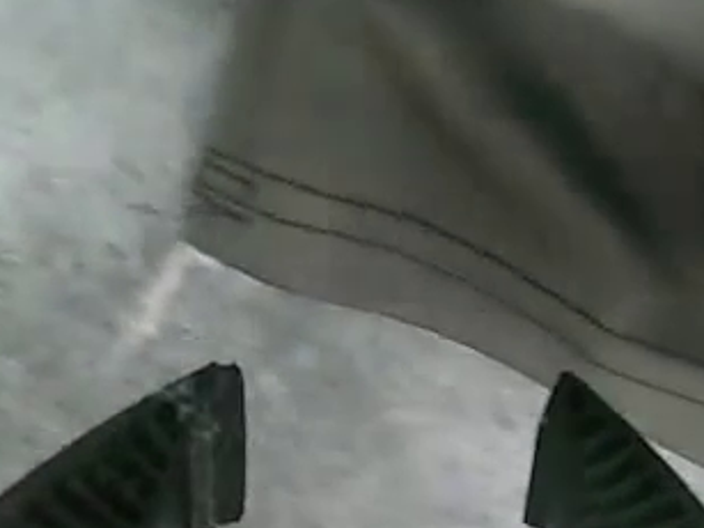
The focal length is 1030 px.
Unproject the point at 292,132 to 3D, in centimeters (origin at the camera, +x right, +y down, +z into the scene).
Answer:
(-0.9, -2.1, 16.3)

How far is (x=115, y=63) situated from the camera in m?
0.158

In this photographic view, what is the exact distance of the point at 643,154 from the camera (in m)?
0.167

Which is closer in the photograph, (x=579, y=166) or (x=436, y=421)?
(x=579, y=166)

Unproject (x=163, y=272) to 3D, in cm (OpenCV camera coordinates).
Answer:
(-3.2, 0.1, 17.5)

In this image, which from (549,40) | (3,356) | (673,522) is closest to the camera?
(673,522)

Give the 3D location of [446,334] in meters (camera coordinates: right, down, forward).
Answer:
(0.016, 0.012, 0.181)

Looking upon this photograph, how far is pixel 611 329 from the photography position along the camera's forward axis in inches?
7.13

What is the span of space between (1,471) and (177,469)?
0.298 feet

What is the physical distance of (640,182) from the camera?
0.169m

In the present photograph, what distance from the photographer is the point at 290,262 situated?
174mm

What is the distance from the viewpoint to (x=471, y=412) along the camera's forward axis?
0.619 feet

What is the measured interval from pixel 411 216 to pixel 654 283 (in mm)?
43

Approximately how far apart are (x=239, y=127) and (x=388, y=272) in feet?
0.117

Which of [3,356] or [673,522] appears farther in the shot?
[3,356]

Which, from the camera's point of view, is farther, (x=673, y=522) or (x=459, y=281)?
(x=459, y=281)

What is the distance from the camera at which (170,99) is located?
0.527 feet

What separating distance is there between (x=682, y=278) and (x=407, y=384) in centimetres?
5.0

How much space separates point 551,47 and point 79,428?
10.7cm

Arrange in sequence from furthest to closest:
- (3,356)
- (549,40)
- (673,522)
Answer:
(3,356)
(549,40)
(673,522)

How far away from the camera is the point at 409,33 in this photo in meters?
0.157

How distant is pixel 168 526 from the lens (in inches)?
4.39

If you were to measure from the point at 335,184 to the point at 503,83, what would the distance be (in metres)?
0.031
